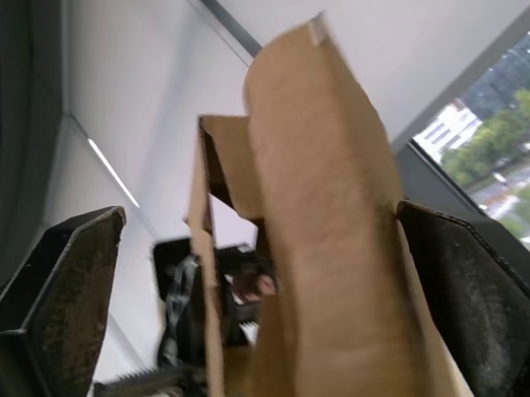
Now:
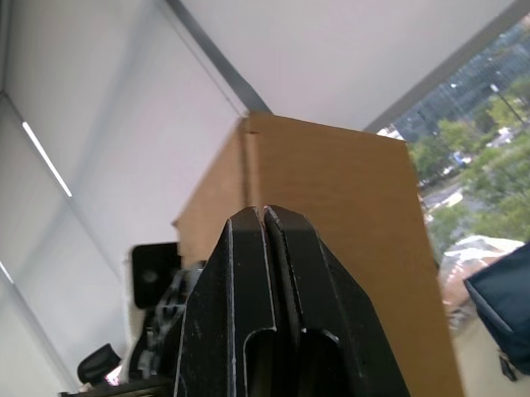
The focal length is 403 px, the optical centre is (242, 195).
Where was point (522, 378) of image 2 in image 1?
out of view
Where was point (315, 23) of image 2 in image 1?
[359, 9]
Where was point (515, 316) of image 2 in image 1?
out of view
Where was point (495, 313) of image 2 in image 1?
out of view
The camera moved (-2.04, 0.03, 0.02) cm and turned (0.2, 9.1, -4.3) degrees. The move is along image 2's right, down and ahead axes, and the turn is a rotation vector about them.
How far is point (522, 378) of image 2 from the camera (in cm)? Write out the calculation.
In image 1: out of view, so can't triangulate
Estimated depth: about 39.1 cm
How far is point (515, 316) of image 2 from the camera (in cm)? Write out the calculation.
In image 1: out of view, so can't triangulate
Estimated depth: about 39.7 cm
